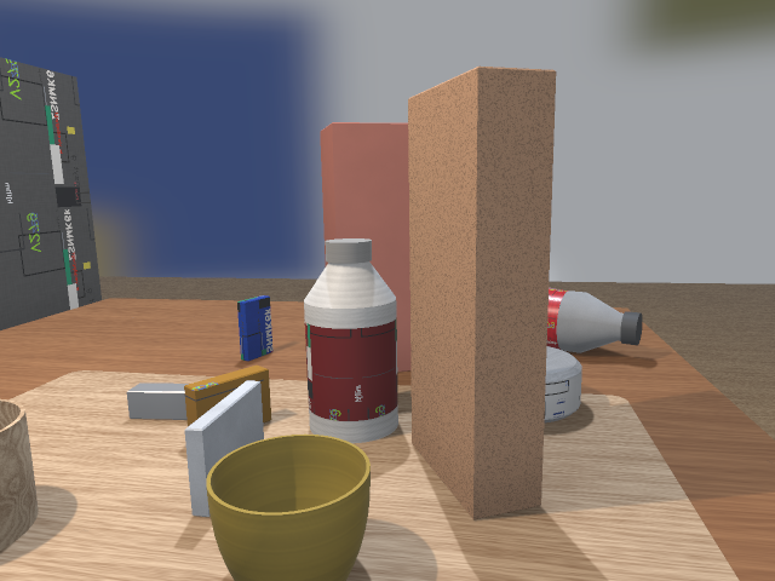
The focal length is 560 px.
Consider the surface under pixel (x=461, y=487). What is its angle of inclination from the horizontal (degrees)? 90
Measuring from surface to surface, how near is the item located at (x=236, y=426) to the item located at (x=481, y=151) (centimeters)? 9
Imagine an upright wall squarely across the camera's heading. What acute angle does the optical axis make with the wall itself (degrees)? 80
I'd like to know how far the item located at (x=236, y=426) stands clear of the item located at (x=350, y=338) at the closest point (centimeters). 4
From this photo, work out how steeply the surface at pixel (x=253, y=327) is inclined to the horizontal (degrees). 90
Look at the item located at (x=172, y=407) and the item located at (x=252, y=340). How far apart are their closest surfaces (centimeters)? 12
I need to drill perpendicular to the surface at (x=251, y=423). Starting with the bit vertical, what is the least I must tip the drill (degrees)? 90
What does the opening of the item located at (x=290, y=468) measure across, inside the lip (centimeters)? 6
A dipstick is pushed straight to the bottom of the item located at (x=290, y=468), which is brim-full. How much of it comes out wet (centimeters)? 4
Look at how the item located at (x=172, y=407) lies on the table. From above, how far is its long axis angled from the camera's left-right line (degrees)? 5
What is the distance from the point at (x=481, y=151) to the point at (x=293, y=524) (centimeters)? 17
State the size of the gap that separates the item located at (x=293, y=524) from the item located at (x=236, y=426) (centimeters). 3
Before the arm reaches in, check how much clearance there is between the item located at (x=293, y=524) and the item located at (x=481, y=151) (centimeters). 5
